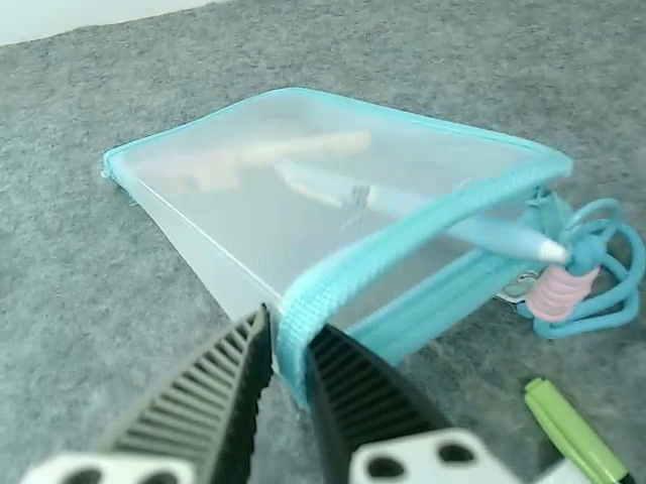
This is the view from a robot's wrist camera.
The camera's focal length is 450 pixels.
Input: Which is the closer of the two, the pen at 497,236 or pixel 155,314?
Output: pen at 497,236
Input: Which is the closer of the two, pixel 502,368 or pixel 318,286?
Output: pixel 318,286
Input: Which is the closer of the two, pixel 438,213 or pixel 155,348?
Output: pixel 438,213
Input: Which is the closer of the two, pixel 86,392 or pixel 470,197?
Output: pixel 470,197
